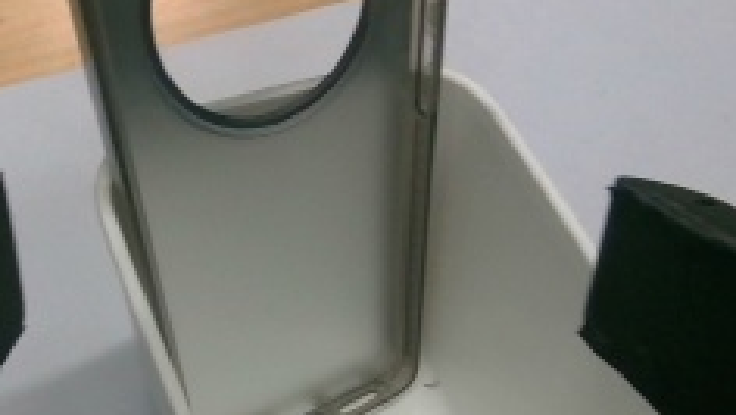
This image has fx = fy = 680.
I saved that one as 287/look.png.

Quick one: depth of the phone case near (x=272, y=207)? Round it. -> 16 cm
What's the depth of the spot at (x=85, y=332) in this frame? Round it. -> 21 cm
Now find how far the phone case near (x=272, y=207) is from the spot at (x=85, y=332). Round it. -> 9 cm
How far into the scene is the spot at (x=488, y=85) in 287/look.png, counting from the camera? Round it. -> 31 cm
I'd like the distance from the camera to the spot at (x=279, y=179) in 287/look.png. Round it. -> 16 cm
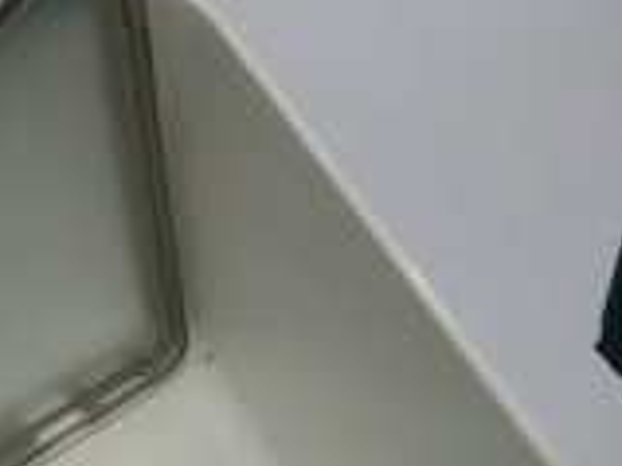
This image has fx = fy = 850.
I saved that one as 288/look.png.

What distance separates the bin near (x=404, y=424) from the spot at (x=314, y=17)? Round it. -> 19 cm
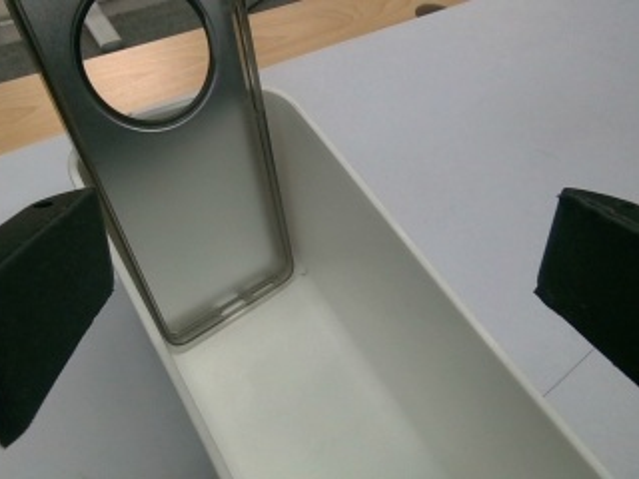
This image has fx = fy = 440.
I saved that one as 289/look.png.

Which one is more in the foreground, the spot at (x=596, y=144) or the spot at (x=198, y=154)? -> the spot at (x=198, y=154)
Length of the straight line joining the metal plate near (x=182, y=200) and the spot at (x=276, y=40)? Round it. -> 28 cm
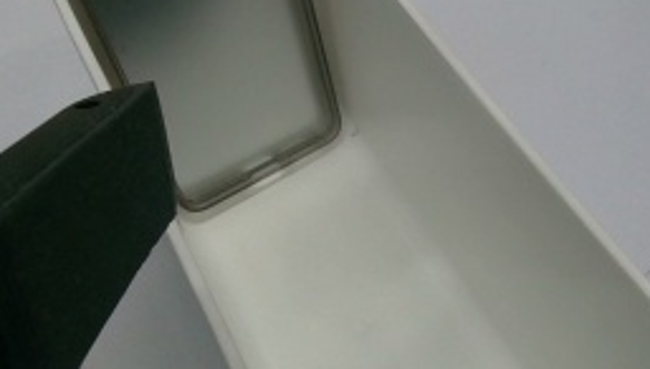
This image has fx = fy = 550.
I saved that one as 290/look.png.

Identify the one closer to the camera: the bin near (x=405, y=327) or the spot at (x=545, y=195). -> the spot at (x=545, y=195)
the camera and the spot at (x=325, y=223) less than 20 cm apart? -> no
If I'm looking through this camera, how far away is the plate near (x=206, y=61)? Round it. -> 22 cm
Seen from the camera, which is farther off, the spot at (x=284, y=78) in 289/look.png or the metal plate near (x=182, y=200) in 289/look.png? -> the spot at (x=284, y=78) in 289/look.png
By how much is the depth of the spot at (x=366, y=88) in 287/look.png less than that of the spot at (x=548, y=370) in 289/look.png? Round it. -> 8 cm
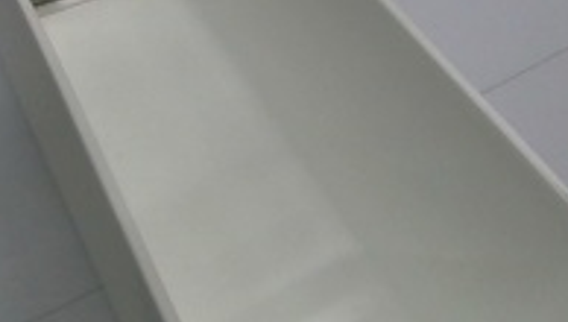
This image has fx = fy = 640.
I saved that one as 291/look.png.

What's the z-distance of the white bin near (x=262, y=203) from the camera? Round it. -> 24 cm
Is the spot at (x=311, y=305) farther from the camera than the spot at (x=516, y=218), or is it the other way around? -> the spot at (x=311, y=305)
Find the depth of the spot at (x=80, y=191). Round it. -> 17 cm
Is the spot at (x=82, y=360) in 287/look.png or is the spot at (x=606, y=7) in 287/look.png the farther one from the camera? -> the spot at (x=606, y=7) in 287/look.png
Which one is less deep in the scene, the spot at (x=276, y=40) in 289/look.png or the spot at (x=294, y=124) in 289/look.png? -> the spot at (x=294, y=124) in 289/look.png
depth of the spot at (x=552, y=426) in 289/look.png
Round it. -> 13 cm
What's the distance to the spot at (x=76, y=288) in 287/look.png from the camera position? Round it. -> 22 cm
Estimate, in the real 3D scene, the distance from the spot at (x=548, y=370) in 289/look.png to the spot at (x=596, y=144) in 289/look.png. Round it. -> 21 cm
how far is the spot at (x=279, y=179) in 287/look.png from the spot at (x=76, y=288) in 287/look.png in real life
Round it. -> 10 cm
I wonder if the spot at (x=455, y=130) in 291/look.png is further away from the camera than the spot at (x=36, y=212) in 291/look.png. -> no
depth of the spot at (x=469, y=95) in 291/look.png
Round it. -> 17 cm
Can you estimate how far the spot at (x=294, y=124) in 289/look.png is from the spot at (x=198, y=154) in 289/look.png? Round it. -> 4 cm
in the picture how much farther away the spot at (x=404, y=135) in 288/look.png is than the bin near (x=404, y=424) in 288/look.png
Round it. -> 13 cm
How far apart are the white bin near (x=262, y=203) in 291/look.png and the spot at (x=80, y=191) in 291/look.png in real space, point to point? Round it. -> 9 cm
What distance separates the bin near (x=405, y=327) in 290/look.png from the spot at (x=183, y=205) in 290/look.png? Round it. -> 10 cm
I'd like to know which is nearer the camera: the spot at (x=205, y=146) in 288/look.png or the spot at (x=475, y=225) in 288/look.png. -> the spot at (x=205, y=146) in 288/look.png
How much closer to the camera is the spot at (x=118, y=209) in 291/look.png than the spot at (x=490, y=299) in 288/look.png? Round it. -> 15 cm
